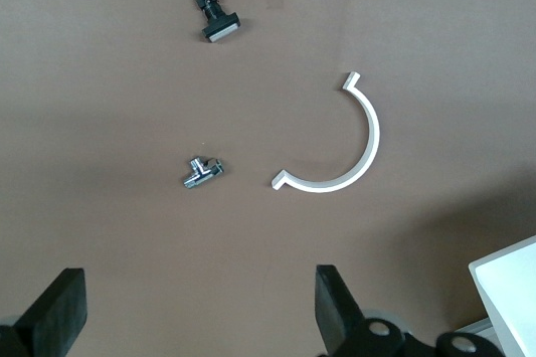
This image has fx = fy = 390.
1. What's the fingertip-to-target distance if the target is the white curved strip @ (328, 186)?
I'd put it at 416 mm.
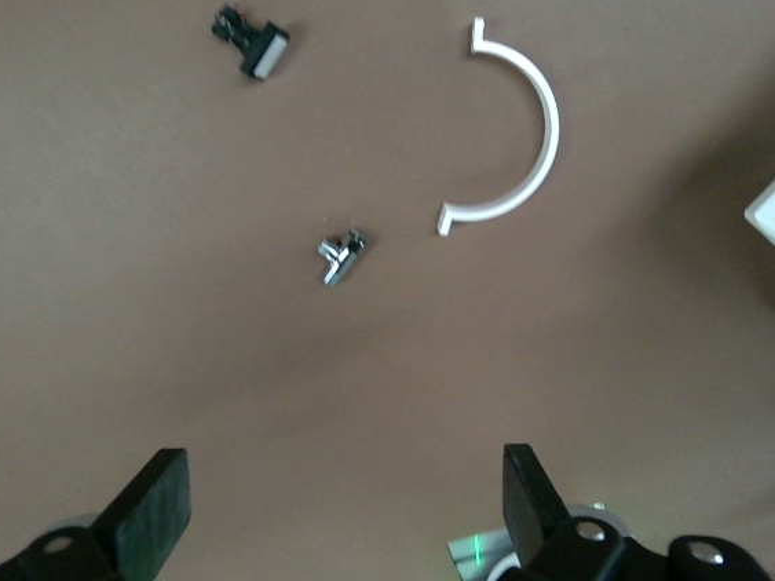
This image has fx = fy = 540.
2. What's the fingertip-to-target distance if the target is the white curved strip @ (496, 208)?
I'd put it at 378 mm.
